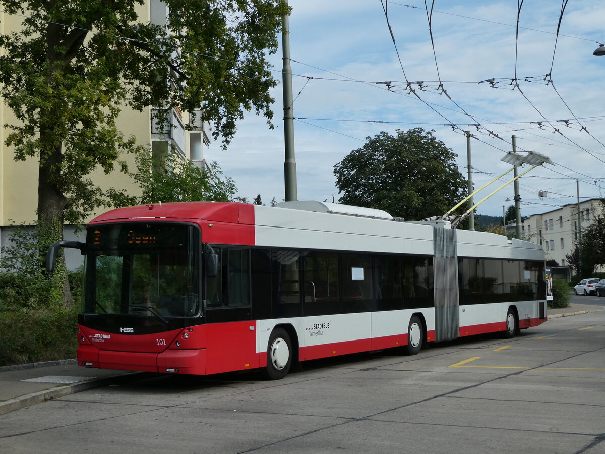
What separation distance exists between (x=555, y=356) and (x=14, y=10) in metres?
14.1

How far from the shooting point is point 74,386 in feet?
35.7

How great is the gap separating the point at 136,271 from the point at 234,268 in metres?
1.42

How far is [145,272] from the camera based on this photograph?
35.9 feet

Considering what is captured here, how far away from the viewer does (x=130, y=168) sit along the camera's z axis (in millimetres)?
28062

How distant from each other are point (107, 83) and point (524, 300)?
1285 cm

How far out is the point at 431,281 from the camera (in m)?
17.2

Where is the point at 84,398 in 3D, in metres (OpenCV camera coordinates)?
(-2.93, 2.31, 10.37)

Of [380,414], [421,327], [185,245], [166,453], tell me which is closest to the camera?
[166,453]

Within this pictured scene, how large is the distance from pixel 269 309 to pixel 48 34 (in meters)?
10.3

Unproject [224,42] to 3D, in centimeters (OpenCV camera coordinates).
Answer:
(-200, -469, 1966)

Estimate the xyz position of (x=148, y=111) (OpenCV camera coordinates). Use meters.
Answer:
(-5.62, -4.21, 28.17)

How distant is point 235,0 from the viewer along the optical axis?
19.7 meters

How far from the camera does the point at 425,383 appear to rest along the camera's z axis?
454 inches

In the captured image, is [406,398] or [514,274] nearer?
[406,398]

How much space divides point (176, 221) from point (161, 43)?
9359 mm

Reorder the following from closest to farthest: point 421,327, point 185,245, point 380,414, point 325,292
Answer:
point 380,414
point 185,245
point 325,292
point 421,327

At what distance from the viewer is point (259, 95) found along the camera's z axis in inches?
812

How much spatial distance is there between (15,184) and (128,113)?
198 inches

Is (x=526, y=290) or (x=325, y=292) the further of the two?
(x=526, y=290)

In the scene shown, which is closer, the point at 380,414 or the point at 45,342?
the point at 380,414

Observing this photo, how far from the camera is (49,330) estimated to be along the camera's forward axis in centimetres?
1485

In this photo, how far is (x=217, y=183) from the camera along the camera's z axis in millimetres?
21688
